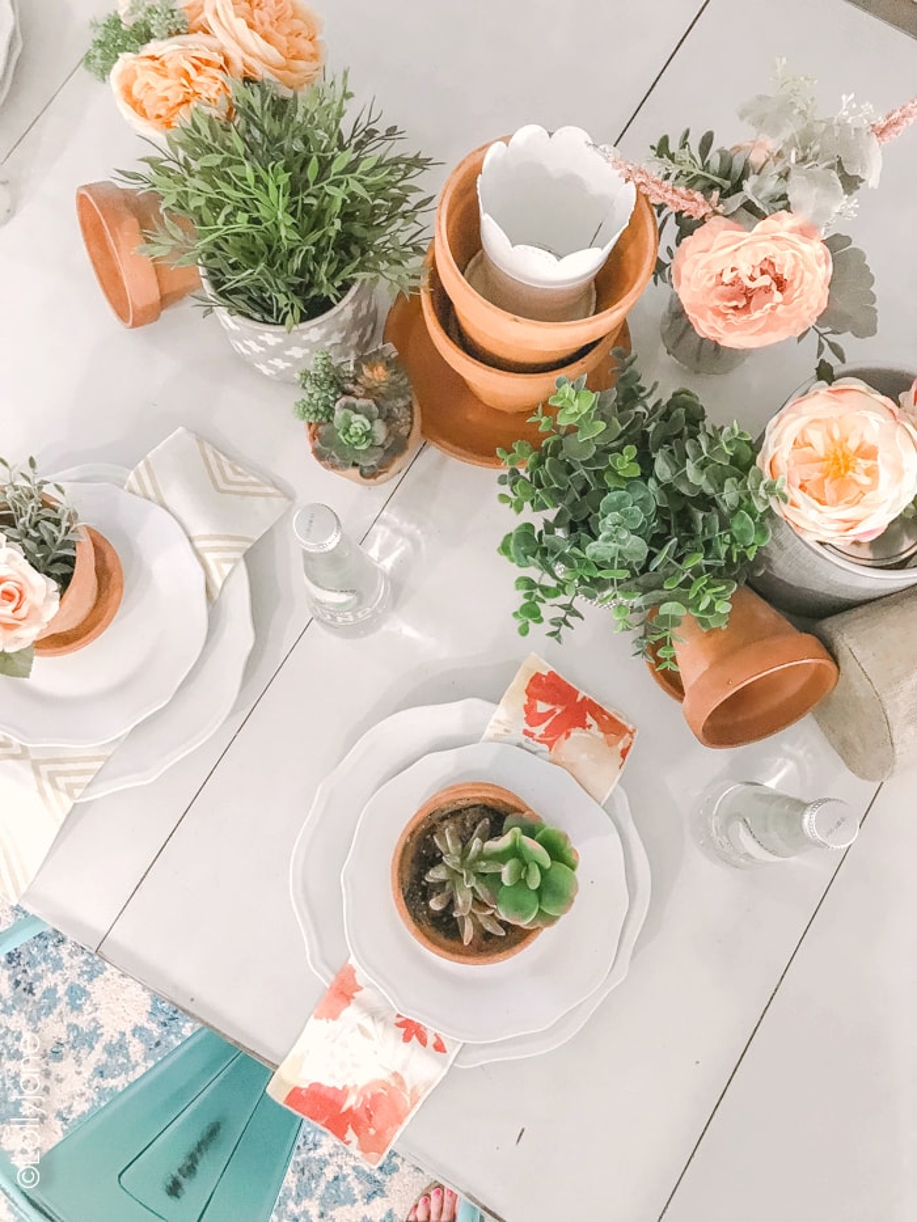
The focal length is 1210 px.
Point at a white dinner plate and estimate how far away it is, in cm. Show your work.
Pixel: (339, 836)
Endpoints: (321, 783), (617, 985)
Apparent size = √((617 - 321)² + (985 - 783)²) = 358 px
True size ≈ 28.7 cm
Depth = focal length × true size / apparent size = 1210 × 28.7 / 358 = 97.0 cm
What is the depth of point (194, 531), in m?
0.990
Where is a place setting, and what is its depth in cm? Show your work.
Pixel: (461, 895)
Endpoints: (332, 1130), (575, 690)
Apparent size = √((575 - 332)² + (1130 - 690)²) = 503 px
True size ≈ 39.1 cm
Depth = focal length × true size / apparent size = 1210 × 39.1 / 503 = 94.1 cm
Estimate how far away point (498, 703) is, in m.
0.982
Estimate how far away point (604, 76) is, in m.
1.070
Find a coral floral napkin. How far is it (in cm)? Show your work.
Pixel: (358, 1023)
Endpoints: (326, 1129), (582, 693)
Apparent size = √((582 - 326)² + (1129 - 693)²) = 506 px
True size ≈ 39.4 cm
Depth = focal length × true size / apparent size = 1210 × 39.4 / 506 = 94.2 cm
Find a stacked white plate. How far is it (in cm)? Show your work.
Pixel: (375, 922)
Endpoints: (328, 778), (605, 996)
Apparent size = √((605 - 328)² + (996 - 778)²) = 352 px
True size ≈ 27.6 cm
Depth = focal length × true size / apparent size = 1210 × 27.6 / 352 = 94.9 cm
